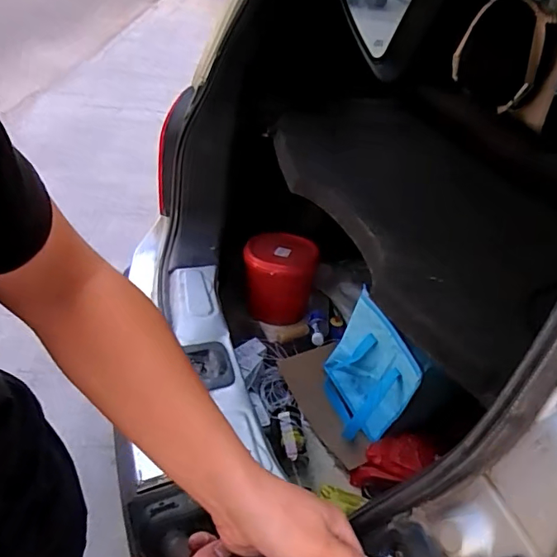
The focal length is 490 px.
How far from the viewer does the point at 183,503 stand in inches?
19.68

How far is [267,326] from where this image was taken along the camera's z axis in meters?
1.370

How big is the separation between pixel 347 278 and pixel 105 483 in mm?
915

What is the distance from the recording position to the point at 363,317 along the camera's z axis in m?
1.083

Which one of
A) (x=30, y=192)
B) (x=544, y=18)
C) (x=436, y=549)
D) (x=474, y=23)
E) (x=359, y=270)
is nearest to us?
(x=30, y=192)

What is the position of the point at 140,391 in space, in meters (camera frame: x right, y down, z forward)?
(-0.111, 0.090, 0.392)

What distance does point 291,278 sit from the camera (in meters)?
1.296

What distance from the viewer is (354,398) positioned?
112.9cm

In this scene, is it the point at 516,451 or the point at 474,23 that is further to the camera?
the point at 474,23

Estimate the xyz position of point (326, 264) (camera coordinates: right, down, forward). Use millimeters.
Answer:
(141, -43, 1457)

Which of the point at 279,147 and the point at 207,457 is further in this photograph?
the point at 279,147

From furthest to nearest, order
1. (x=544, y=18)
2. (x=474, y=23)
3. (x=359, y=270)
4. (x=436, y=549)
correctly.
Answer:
1. (x=359, y=270)
2. (x=474, y=23)
3. (x=544, y=18)
4. (x=436, y=549)

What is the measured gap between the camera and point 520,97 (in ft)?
3.646

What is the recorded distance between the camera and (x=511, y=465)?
38.3 cm

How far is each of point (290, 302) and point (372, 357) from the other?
344 mm

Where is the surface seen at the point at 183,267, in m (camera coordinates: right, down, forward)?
(-0.238, -0.028, 1.223)

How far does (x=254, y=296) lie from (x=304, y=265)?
0.174 metres

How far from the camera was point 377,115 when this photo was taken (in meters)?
1.351

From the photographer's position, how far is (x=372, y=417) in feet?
3.444

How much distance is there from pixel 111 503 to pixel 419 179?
121.0cm

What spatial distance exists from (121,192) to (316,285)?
1569 mm

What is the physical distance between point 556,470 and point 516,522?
0.053m

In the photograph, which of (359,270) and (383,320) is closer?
(383,320)
